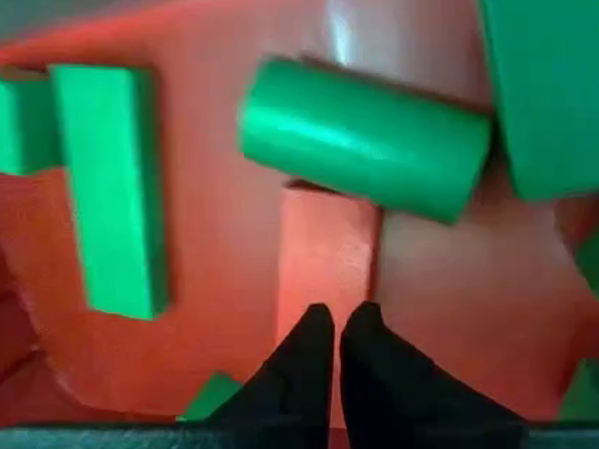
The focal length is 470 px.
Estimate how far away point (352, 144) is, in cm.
12.7
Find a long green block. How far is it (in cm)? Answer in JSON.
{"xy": [106, 106], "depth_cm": 15.4}
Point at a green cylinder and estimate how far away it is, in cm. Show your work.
Pixel: (368, 140)
Opposite edges: (244, 104), (479, 174)
Apparent span = sqrt((479 - 244)^2 + (174 - 104)^2) = 245 px
Actual span: about 6.7 cm
Distance = focal length * actual span / apparent span = 470 * 6.7 / 245 = 12.9 cm
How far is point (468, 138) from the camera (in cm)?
12.1
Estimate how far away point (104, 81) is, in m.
0.151
